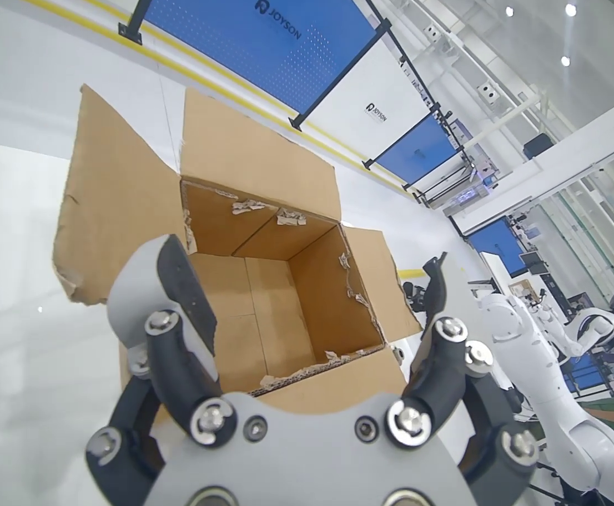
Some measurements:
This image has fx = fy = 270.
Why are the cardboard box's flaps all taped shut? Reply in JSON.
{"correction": "The flaps are not taped shut; the cardboard box is open with its flaps folded outward."}

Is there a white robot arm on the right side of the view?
Yes, a white robot arm is visible on the right.

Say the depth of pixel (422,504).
0.049 metres

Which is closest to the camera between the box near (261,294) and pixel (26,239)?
Pixel (26,239)

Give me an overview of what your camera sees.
Your gripper's fingers are in the foreground, reaching toward a cardboard box on a pale, shiny floor. Blue and white barrier panels stand beyond a yellow floor line, and a white robot arm and other equipment are on the right of a bright indoor space.

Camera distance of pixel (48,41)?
1.119 metres

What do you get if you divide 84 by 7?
Dividing 84 by 7 gives 12.

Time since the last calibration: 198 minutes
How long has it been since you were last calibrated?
It has been 198 minutes since the last calibration.

